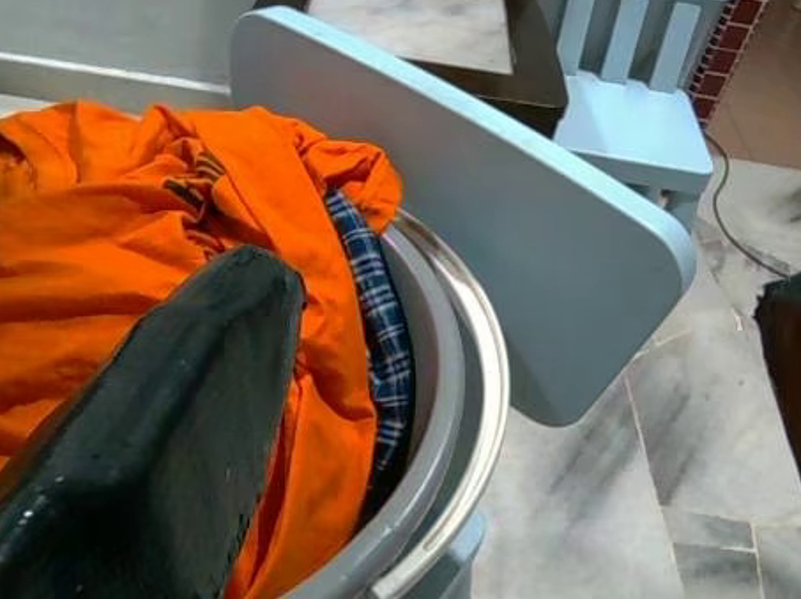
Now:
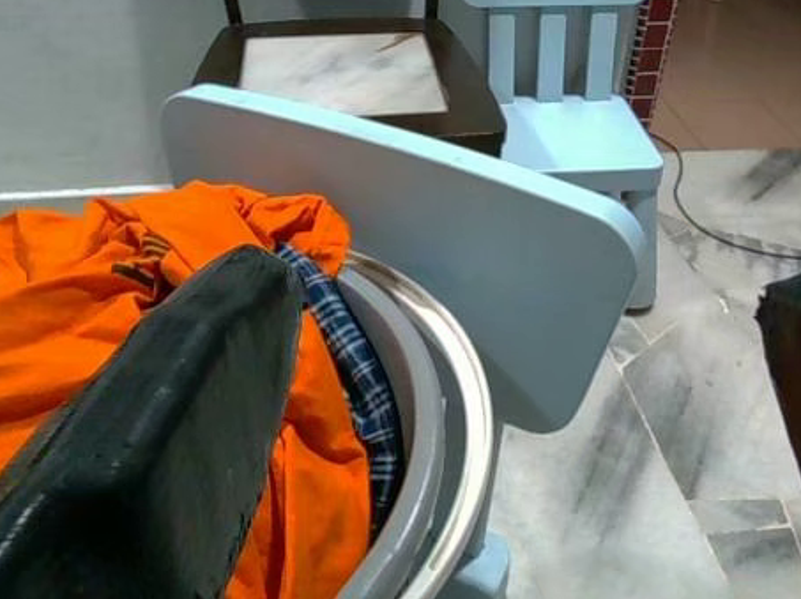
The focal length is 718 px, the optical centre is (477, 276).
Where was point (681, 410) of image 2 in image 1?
[674, 417]
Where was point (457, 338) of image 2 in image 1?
[486, 317]
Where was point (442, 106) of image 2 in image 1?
[508, 68]
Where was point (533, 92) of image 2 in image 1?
[598, 69]
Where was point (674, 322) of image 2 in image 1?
[686, 329]
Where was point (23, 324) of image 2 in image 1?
[70, 223]
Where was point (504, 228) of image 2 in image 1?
[557, 221]
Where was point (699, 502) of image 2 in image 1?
[672, 509]
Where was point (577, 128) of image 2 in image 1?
[635, 115]
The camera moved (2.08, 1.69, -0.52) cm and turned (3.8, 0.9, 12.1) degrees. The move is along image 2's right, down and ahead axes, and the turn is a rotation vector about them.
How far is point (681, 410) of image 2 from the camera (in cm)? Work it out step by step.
In image 1: (674, 417)
Lens distortion: small
Without the rotation = (674, 417) rotated by (-3.8, -0.9, -12.1) degrees = (695, 422)
Shift in x = 695 - 681 = 14 px
Pixels from centre = 695 - 477 = 218 px
Depth = (focal length · move right - pixels from centre · move ahead) / shift = (718 · 2.08 - 218 · (-0.52)) / 14 = (1493.44 - (-113.36)) / 14 = 1606.8 / 14 = 114.8 cm
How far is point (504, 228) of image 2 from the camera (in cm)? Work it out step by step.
In image 1: (557, 221)
Lens distortion: small
Without the rotation = (557, 221) rotated by (-3.8, -0.9, -12.1) degrees = (537, 254)
Shift in x = 537 - 504 = 33 px
Pixels from centre = 537 - 477 = 60 px
Depth = (focal length · move right - pixels from centre · move ahead) / shift = (718 · 2.08 - 60 · (-0.52)) / 33 = (1493.44 - (-31.2)) / 33 = 1524.64 / 33 = 46.2 cm
